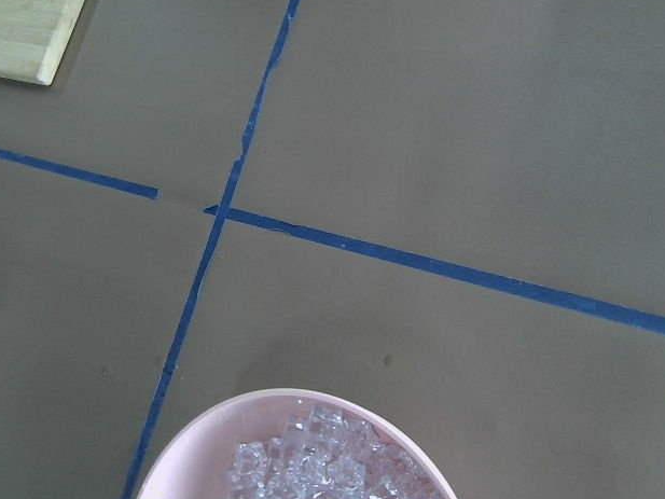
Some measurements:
### Point (24, 51) or point (93, 356), which one's closer?
point (93, 356)

### Say whether point (148, 207) is located less than 10 inches from the camera that shot this. (yes/no)
No.

### Is point (651, 447) or is point (603, 105) the farther one from the camera?
point (603, 105)

### Work out how far point (572, 150) is from point (24, 51). Use inches. Leave out the unit.
21.5

### How far from point (651, 447) is point (326, 54)? Use inches. Leave out the unit.
14.3

### Where along the depth axis is point (572, 150), counting from the camera? Use inches. Leave out the unit.
13.2

### Depth of point (326, 54) from the viewer? Use inches. Leave out the unit.
16.4

